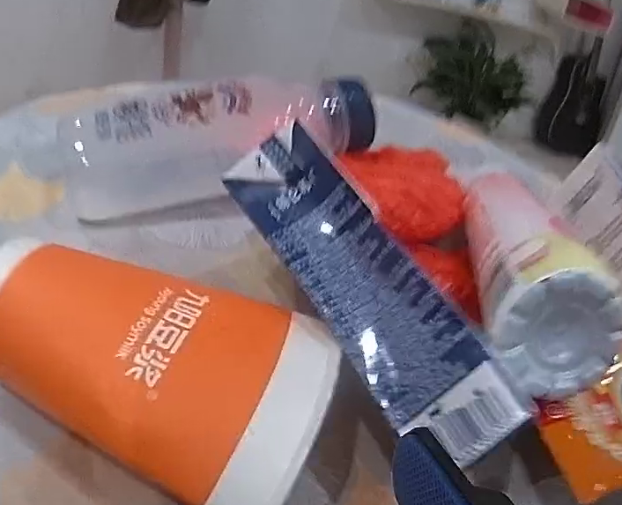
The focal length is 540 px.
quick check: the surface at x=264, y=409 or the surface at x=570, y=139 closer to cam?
The surface at x=264, y=409
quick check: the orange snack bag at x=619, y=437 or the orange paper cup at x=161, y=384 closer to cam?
The orange paper cup
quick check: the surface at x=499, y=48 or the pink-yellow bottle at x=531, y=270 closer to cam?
The pink-yellow bottle at x=531, y=270
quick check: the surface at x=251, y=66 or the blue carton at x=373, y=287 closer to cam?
The blue carton at x=373, y=287
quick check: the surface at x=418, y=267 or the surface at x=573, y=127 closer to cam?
The surface at x=418, y=267
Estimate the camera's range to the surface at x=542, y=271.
0.163 metres
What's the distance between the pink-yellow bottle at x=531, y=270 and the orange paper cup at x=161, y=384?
0.120 metres
